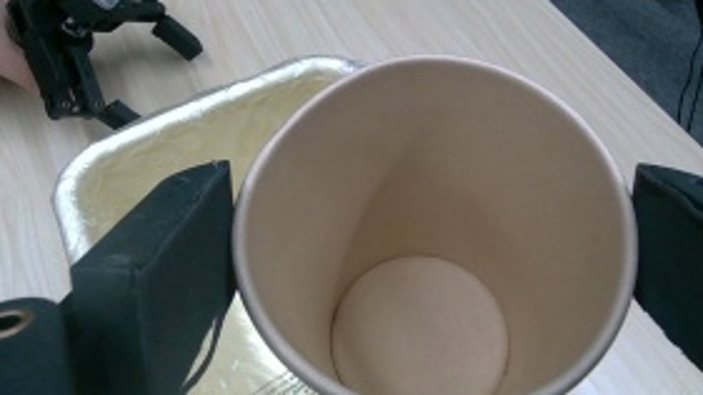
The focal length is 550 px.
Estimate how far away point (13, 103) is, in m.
0.433
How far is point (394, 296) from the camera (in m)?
0.172
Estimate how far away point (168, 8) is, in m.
0.514
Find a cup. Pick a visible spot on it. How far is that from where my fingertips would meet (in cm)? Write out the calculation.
Where the fingertips would meet: at (424, 188), depth ≈ 11.2 cm
Cup: at (436, 231), depth ≈ 17.0 cm
Forward = object depth - fingertip depth = 17.0 - 11.2 = 5.8 cm
Right of the fingertips ≈ 0.8 cm
Down from the fingertips ≈ 1.7 cm
Total distance = √(forward² + right² + down²) = √(5.8² + 0.8² + 1.7²) = 6.1 cm
